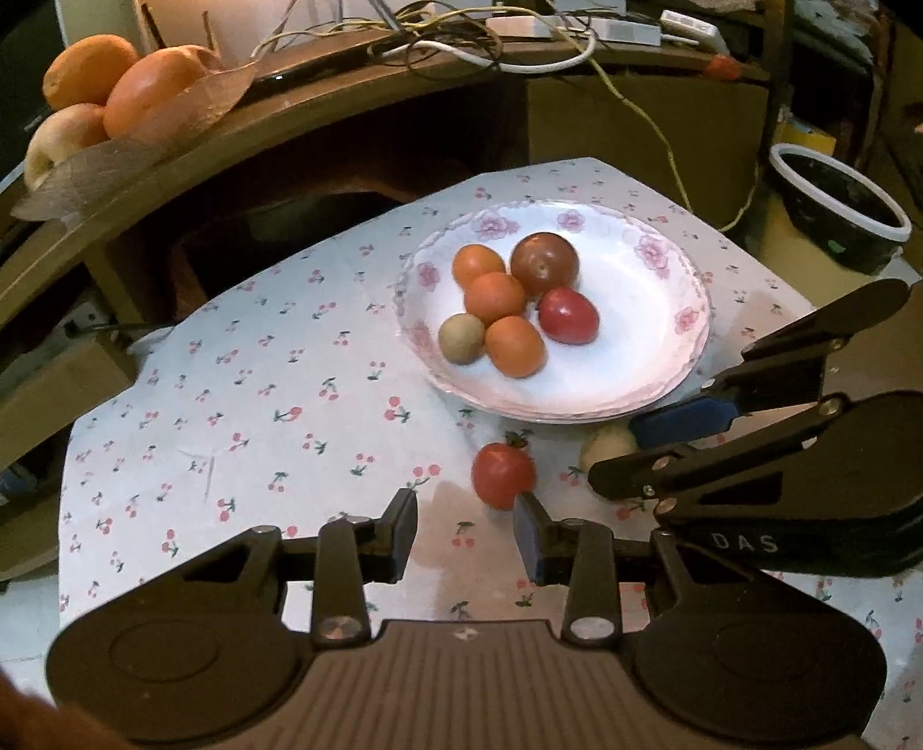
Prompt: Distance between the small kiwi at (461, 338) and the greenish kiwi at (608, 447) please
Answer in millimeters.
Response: 91

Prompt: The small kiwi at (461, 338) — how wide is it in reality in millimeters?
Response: 24

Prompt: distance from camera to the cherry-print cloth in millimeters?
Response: 247

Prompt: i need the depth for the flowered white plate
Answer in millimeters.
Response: 228

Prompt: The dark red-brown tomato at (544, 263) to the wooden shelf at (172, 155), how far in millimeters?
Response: 271

